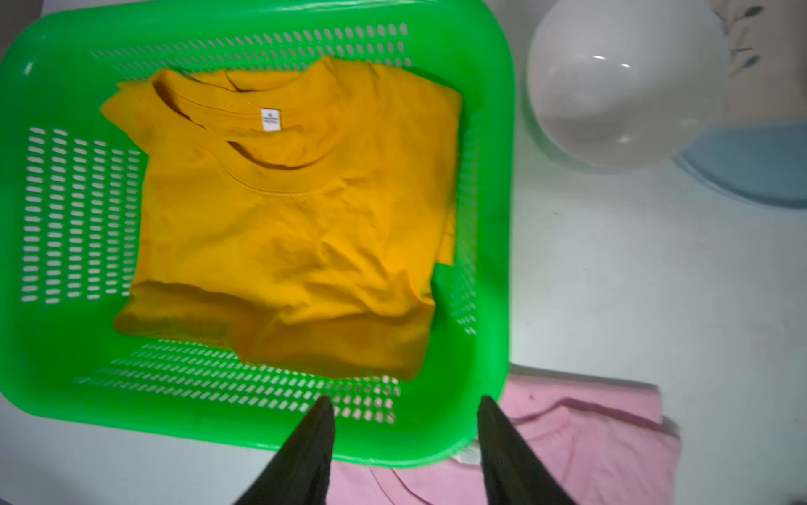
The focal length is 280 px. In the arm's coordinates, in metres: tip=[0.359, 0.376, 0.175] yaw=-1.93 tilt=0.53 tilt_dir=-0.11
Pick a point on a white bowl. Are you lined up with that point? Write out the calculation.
White bowl: pixel (625, 87)
Where the gripper would land: (428, 327)
Gap right in the picture ≈ 0.155 m
Gap up in the picture ≈ 0.177 m
Picture right, in the arm's axes = (cos(yaw), sin(yaw)) = (cos(-1.93), sin(-1.93)) = (-0.352, -0.936)
Picture up, in the arm's axes = (-sin(yaw), cos(yaw)) = (0.936, -0.352)
Move = gap right × picture right + gap up × picture up = 0.155 × (-0.352, -0.936) + 0.177 × (0.936, -0.352) = (0.111, -0.207) m
Target = tip + move = (0.359, 0.376) + (0.111, -0.207) = (0.470, 0.169) m
Distance to move = √(0.111² + (-0.207)²) = 0.235 m
Lined up (within 0.02 m)? 0.235 ≥ 0.02, so no
